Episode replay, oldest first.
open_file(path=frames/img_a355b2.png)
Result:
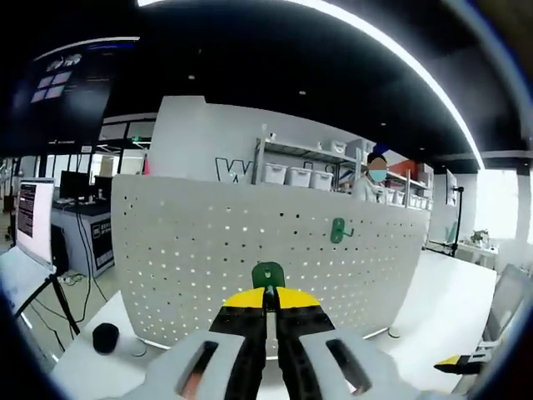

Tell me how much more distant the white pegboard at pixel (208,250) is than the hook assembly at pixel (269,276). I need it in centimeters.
12.1
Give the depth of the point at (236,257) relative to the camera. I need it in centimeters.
25.8
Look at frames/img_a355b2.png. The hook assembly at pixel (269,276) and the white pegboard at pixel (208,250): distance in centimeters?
15.2
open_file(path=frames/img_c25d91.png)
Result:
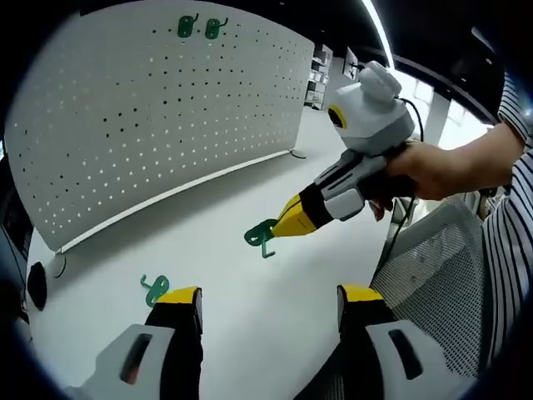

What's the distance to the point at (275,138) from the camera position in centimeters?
46.4
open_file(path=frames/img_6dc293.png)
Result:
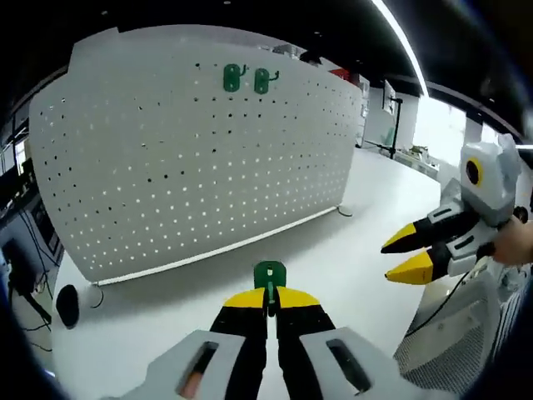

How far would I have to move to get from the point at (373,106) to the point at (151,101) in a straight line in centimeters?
541.3
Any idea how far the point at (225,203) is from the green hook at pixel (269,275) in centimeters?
19.9
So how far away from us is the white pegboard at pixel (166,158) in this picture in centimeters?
21.1
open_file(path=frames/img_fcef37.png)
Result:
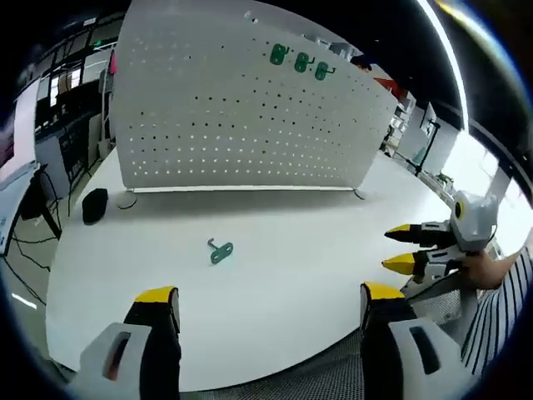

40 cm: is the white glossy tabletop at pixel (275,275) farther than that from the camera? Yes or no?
no
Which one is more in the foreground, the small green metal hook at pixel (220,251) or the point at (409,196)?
small green metal hook at pixel (220,251)
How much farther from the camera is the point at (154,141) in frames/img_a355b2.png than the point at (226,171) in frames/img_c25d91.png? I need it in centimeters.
185.5
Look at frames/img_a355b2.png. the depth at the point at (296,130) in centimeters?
280.7
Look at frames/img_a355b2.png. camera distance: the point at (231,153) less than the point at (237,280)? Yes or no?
no
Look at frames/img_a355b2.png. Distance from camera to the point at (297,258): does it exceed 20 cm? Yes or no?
yes
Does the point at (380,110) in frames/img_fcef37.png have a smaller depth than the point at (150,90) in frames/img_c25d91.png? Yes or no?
no
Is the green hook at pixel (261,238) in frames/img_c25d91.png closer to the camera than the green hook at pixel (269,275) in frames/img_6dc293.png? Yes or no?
no
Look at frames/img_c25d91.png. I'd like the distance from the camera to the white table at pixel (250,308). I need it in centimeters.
18.1
